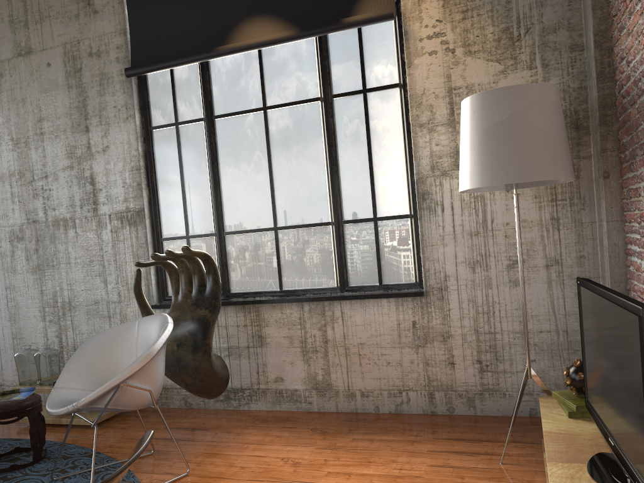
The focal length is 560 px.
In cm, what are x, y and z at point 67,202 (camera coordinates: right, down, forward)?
(-248, -56, 544)

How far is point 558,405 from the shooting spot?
3.27 metres

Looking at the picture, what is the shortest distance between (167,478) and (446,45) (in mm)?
3620

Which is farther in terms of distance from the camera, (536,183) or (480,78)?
(480,78)

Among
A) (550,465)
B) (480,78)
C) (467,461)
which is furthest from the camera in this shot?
(480,78)

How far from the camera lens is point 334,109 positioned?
4.60 m

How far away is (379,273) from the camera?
4.55m

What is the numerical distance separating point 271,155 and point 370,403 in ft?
7.39

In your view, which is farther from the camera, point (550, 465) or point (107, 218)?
point (107, 218)

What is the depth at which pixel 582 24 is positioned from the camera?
3859 millimetres

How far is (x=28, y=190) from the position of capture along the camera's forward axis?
5.59 metres

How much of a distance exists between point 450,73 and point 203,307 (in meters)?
2.61

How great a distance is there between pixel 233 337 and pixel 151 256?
1070 millimetres

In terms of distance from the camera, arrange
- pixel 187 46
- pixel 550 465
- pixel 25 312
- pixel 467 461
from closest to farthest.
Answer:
pixel 550 465 < pixel 467 461 < pixel 187 46 < pixel 25 312

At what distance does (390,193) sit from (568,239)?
4.49 ft

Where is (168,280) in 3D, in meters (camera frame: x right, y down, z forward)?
(-1.44, 0.20, 5.24)

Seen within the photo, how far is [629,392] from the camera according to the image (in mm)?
2018

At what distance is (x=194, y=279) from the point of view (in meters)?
4.49

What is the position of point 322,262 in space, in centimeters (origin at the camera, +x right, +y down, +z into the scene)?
(1, 3, 472)

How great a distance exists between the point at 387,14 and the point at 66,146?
10.8 ft

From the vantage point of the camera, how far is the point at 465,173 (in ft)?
11.3

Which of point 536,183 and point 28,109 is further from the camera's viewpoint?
point 28,109

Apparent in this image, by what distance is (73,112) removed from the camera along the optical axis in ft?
17.5
